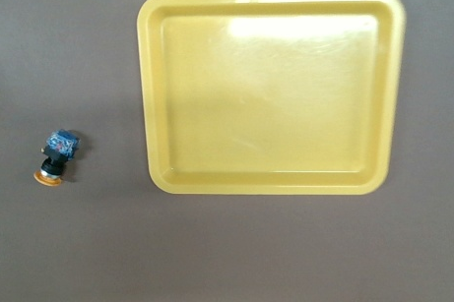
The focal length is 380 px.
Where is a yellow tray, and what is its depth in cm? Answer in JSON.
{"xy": [269, 87], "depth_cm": 52.1}
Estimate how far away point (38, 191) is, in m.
0.589
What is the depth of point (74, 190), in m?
0.586
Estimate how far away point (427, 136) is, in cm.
53.1
